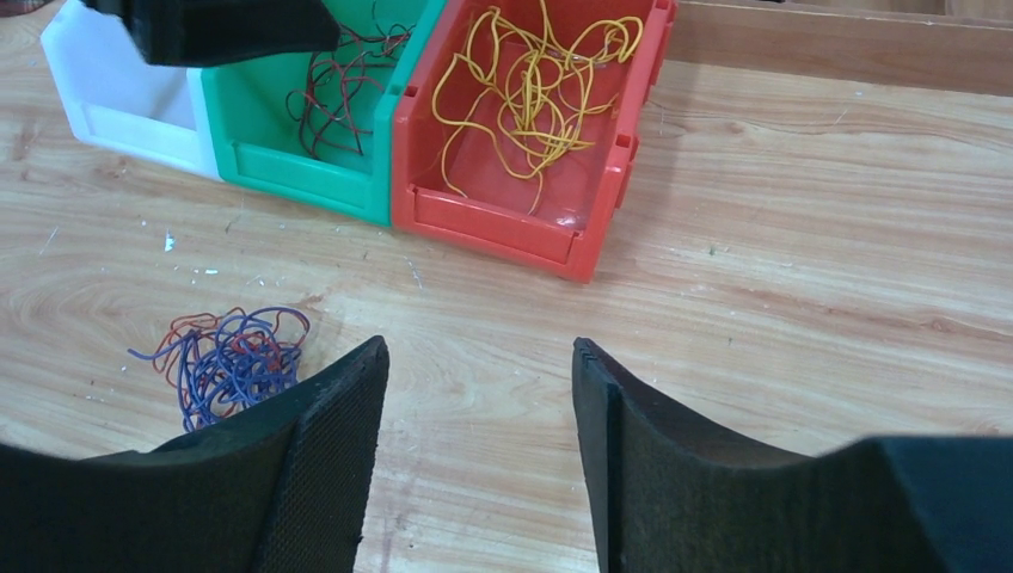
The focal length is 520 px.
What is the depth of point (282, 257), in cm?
33.5
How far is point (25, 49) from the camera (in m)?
0.43
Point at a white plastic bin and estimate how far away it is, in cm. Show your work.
Location: (106, 94)
Edges: (42, 43), (212, 151)
Apparent size = √((212 - 42)² + (151 - 43)²) = 201 px
True size ≈ 12.7 cm
Distance = focal length · true size / apparent size = 520 · 12.7 / 201 = 32.9 cm
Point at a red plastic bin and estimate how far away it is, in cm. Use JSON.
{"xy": [550, 239], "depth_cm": 27.4}
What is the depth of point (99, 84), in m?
0.34
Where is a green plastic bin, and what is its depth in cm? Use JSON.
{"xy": [339, 182], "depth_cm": 29.8}
